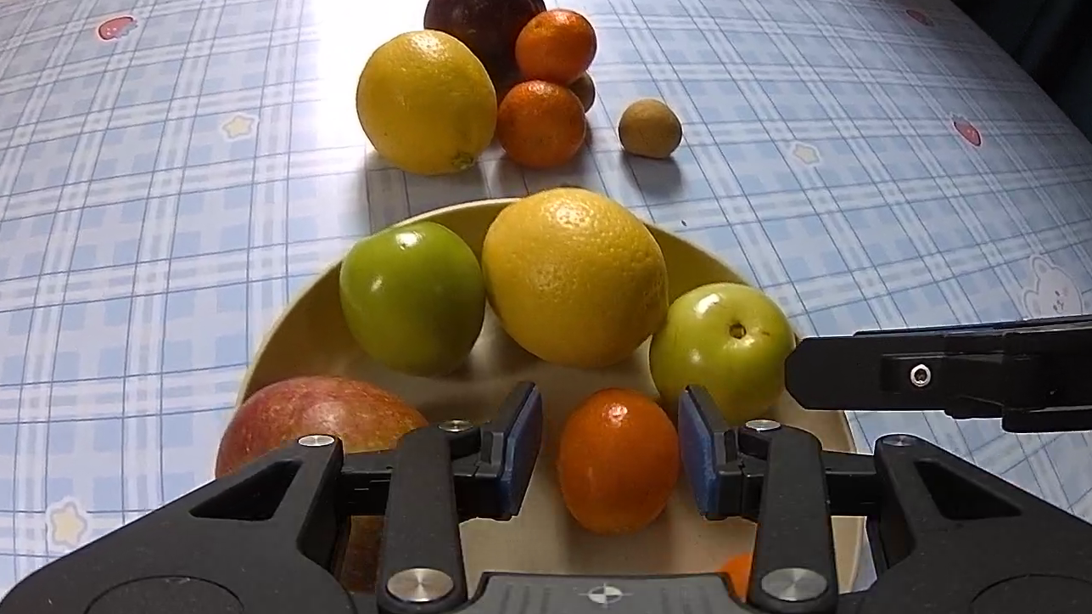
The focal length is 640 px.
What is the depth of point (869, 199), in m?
0.31
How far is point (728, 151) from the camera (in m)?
0.30
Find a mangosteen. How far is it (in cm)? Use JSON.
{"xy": [484, 3], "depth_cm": 25.6}
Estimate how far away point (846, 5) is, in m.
0.44
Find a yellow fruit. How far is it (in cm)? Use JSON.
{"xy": [574, 272], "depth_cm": 17.6}
